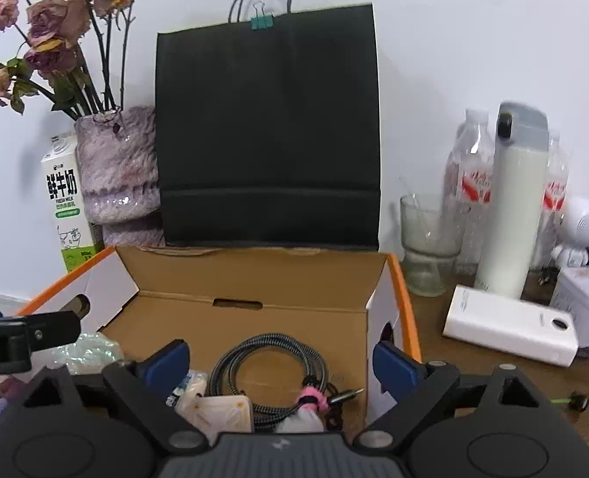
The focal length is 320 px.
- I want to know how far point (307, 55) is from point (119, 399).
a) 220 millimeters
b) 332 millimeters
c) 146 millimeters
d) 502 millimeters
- b)
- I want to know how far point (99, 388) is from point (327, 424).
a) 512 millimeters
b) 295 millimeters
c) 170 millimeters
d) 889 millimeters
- c)
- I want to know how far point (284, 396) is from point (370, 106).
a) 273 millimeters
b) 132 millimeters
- a)
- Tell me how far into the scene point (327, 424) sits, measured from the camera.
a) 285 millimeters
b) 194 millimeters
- b)
